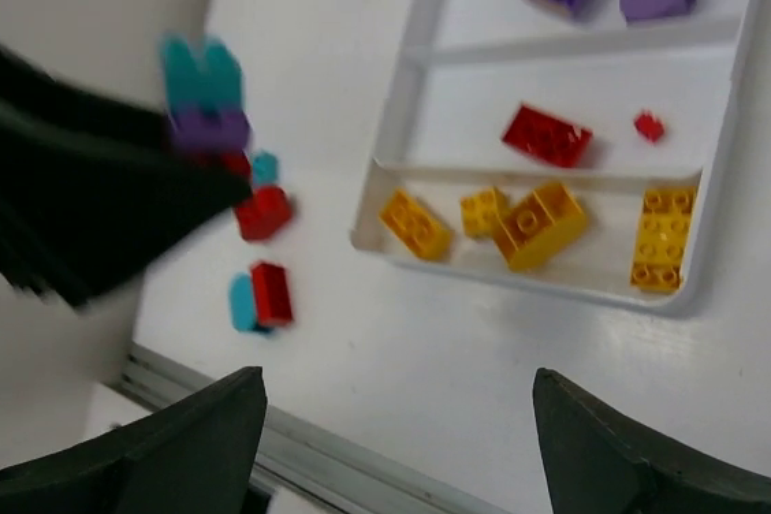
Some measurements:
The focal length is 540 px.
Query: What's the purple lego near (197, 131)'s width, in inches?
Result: 0.7 in
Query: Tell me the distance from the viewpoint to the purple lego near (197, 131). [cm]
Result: 21.9 cm
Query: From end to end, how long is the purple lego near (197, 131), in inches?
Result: 1.2 in
